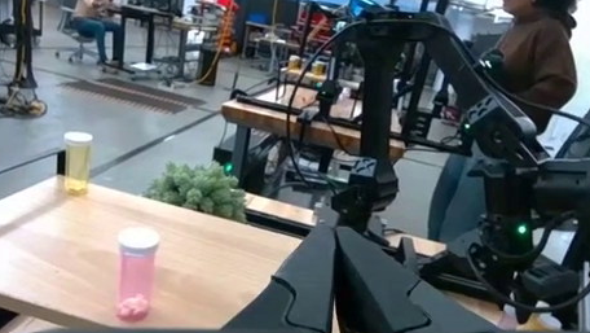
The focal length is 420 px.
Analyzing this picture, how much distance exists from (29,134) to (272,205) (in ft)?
9.570

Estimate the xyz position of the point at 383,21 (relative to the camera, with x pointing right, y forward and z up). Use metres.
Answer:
(0.133, 0.632, 0.218)

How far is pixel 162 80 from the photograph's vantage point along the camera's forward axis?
5.417 meters

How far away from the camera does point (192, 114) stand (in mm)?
4371

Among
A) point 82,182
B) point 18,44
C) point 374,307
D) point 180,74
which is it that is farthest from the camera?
point 180,74

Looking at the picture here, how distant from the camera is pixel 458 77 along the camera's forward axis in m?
0.607

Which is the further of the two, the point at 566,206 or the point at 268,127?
the point at 268,127

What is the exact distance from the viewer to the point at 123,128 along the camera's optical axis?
140.69 inches

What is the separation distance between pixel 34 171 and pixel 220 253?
103.33 inches

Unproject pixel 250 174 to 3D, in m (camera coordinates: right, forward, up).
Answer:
(-0.229, 2.161, -0.041)

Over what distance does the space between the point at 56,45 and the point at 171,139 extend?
2989 millimetres

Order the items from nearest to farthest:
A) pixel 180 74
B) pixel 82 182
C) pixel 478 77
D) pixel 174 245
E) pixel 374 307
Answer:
1. pixel 374 307
2. pixel 174 245
3. pixel 82 182
4. pixel 478 77
5. pixel 180 74

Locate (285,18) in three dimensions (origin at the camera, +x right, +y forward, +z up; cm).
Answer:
(-11.1, 485.5, 169.6)

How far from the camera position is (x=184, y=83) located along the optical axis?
5.492 meters

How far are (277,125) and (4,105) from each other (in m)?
2.958

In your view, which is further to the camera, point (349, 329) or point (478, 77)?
point (478, 77)

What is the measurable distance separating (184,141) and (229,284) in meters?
3.391

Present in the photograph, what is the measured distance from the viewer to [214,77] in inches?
207.34

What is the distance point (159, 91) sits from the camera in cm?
505.2

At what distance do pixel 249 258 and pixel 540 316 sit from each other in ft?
1.426

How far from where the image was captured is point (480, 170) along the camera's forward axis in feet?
1.837

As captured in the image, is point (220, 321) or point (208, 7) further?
point (208, 7)

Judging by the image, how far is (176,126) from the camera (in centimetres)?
389.6
